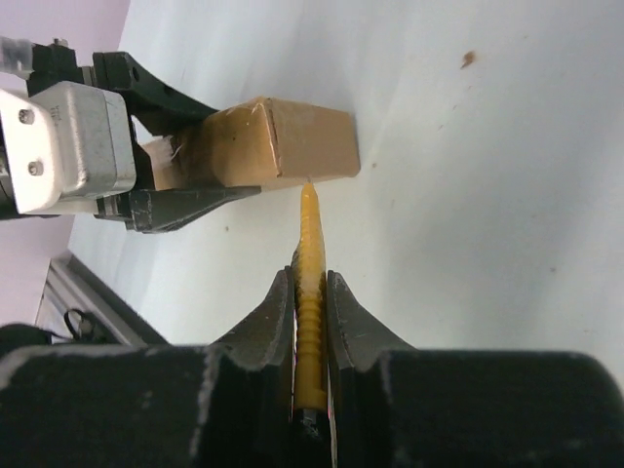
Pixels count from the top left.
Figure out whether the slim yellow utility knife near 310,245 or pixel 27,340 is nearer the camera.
the slim yellow utility knife near 310,245
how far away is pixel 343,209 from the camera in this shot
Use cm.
around 31.3 cm
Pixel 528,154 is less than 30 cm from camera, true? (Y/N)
Y
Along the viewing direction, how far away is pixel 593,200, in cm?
around 20.8 cm
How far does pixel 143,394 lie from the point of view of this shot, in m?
around 0.031 m
